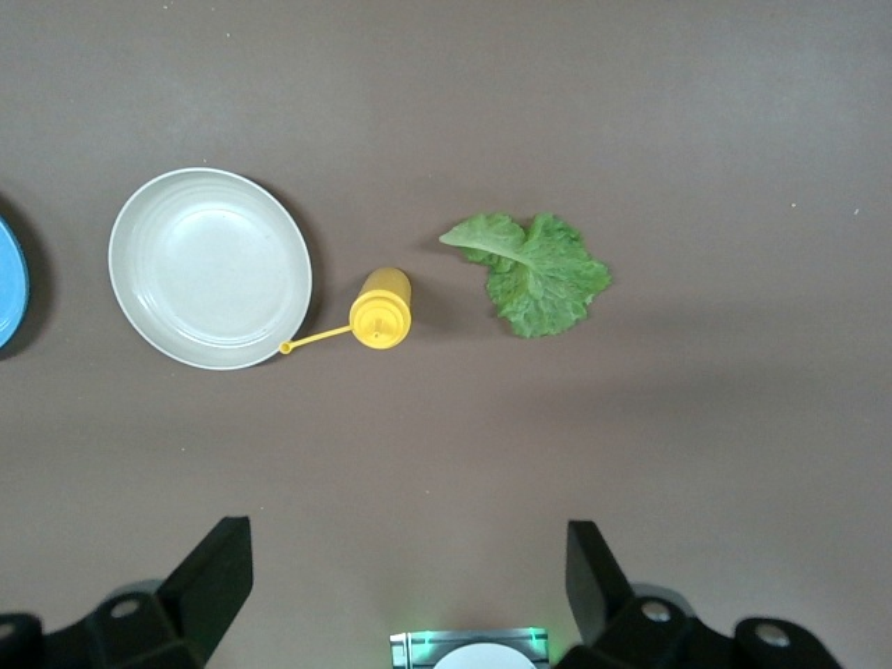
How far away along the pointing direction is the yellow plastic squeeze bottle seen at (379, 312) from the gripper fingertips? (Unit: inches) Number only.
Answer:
10.0
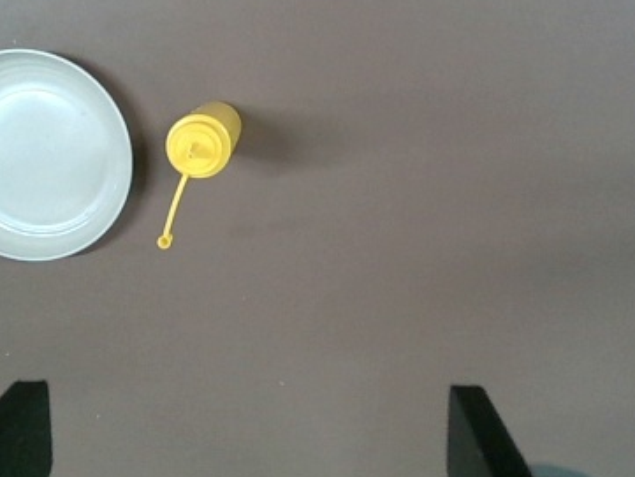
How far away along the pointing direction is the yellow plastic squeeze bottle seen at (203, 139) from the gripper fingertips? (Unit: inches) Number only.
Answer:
13.1
